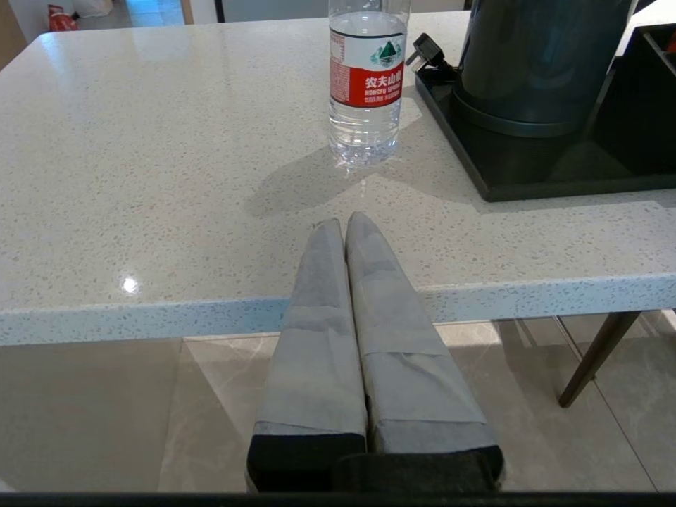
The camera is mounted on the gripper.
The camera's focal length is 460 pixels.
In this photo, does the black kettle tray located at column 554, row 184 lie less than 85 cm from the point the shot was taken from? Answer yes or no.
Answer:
Yes.
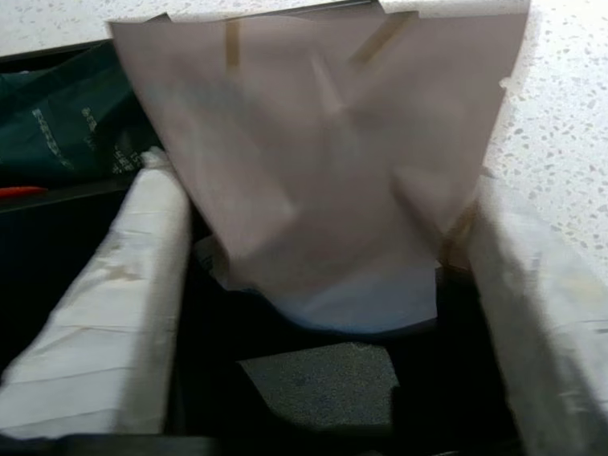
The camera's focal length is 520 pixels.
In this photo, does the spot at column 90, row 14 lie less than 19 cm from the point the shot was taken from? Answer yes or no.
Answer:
No.
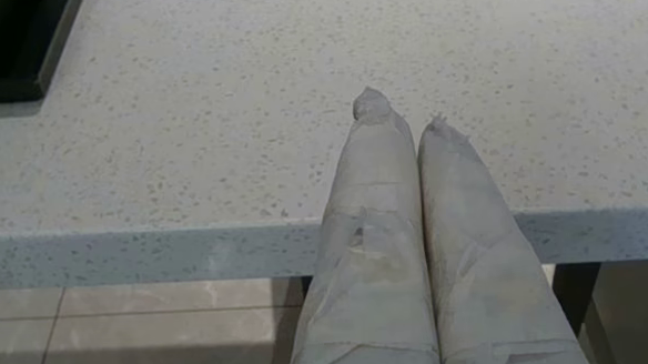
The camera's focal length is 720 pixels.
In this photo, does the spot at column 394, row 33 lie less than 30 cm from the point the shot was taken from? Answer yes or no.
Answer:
No.
